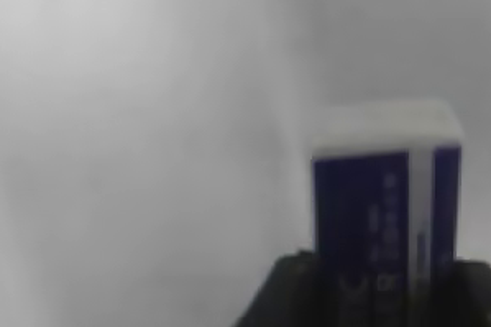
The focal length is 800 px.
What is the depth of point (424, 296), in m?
0.12
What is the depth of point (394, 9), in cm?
15.0
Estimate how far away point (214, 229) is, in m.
0.16
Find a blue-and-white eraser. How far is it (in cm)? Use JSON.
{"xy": [385, 156], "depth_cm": 10.6}
